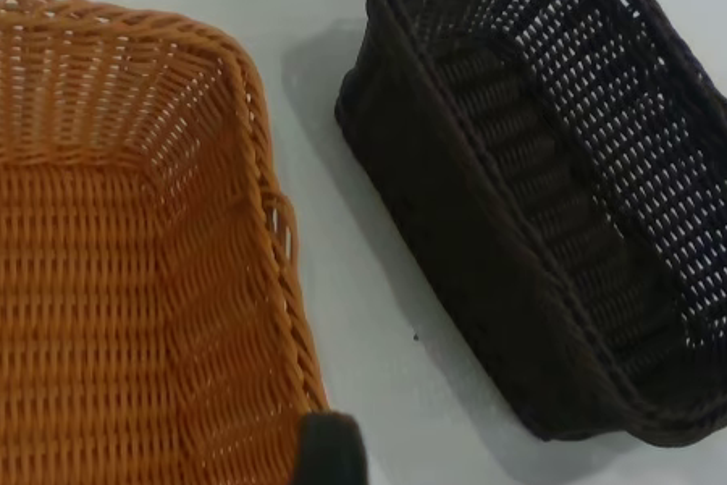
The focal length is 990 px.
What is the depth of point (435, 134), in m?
0.49
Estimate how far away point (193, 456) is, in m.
0.46
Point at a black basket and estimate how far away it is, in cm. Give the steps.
Position in the image: (553, 183)
Opposite edges: (418, 262), (713, 85)
Apparent span = sqrt((713 - 418)^2 + (262 - 85)^2) = 344 px
Physical span: about 19.7 cm
Depth = focal length * physical span / apparent span = 990 * 19.7 / 344 = 56.7 cm
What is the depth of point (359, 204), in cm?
57.7
